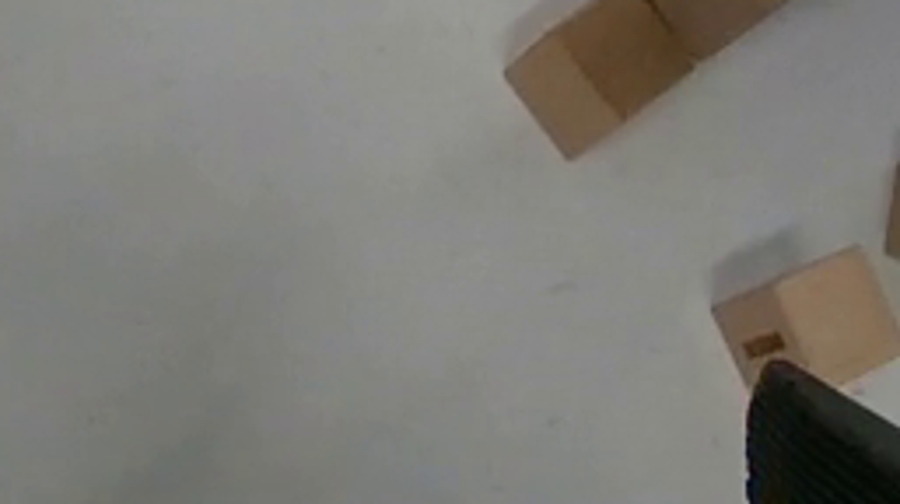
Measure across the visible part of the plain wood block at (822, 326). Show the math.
True size ≈ 4.0 cm
Edges: (738, 362), (886, 300)
Size in pixels = √((886 − 738)² + (362 − 300)²) = 160 px
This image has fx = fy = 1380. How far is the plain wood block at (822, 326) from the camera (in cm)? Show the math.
Depth = focal length × true size / size in pixels = 1380 × 4.0 / 160 = 34.5 cm
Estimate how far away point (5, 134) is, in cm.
31.5
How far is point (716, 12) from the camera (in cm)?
32.9
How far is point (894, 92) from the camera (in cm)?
40.0
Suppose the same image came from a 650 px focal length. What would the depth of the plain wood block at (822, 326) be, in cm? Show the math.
Depth = focal length × true size / size in pixels = 650 × 4.0 / 160 = 16.2 cm
